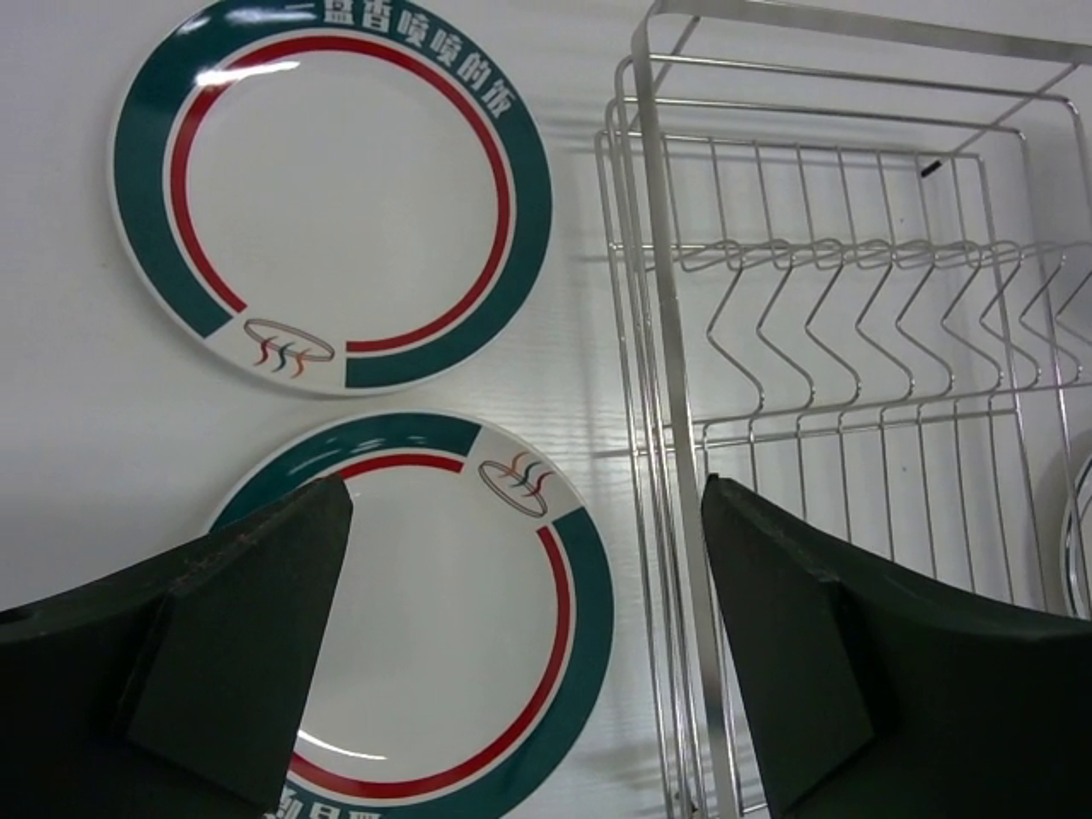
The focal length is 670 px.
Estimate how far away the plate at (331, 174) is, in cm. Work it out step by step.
Real size: about 19.9 cm
Opposite edges: (113, 197), (550, 197)
Size in pixels = 550 - 113 = 437 px
Depth = focal length * real size / size in pixels = 670 * 19.9 / 437 = 30.5 cm
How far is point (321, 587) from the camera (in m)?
0.135
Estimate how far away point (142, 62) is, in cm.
28.9
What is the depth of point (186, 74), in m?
0.299
